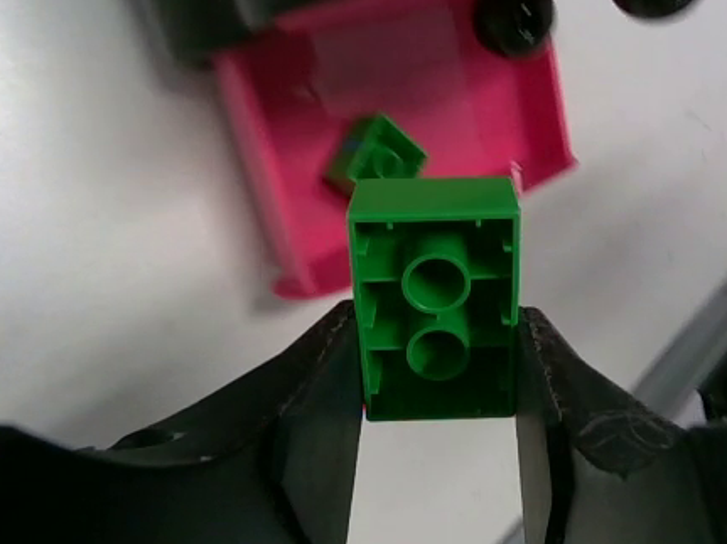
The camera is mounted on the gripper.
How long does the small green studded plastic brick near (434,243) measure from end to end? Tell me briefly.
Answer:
About 5.1 cm, I think.
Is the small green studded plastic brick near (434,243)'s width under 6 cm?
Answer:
Yes
